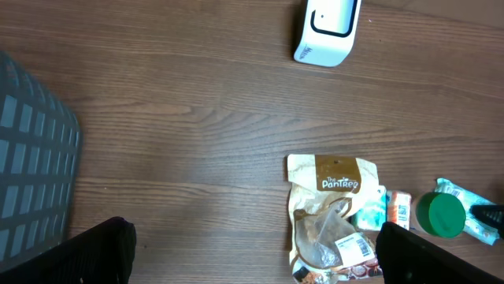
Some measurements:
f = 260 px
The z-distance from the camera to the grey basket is 10 in.
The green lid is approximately 3 in in width.
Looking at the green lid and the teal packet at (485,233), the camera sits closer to the green lid.
